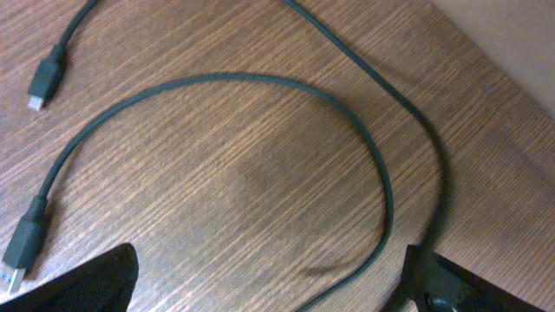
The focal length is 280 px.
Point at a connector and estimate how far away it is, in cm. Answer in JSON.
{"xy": [48, 74], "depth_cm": 16.4}
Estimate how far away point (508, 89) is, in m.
0.184
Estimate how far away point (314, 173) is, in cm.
16.7
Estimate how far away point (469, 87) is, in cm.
18.2
